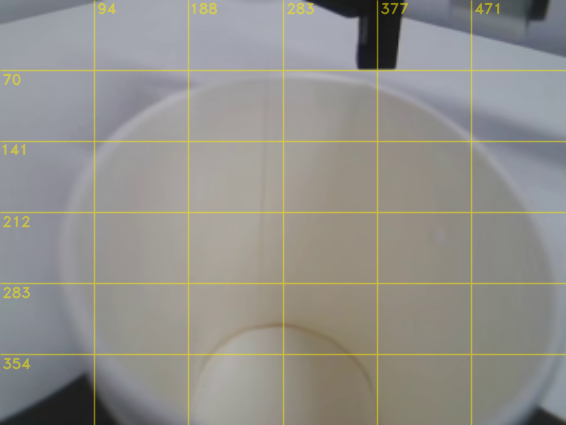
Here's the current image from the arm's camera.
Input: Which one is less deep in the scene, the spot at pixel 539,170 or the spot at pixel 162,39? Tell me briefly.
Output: The spot at pixel 539,170 is nearer.
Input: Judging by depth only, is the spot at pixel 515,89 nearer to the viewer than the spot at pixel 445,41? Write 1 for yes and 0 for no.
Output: 1
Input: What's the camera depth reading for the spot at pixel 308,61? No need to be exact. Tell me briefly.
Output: Its depth is about 41 centimeters.
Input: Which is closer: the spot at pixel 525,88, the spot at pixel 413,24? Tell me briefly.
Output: The spot at pixel 525,88 is nearer.
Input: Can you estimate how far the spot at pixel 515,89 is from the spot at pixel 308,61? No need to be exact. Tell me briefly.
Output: That's roughly 19 centimeters.
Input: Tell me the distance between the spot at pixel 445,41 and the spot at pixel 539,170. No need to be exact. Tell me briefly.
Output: About 27 centimeters apart.
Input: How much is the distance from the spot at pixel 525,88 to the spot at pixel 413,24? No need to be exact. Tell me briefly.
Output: roughly 20 centimeters
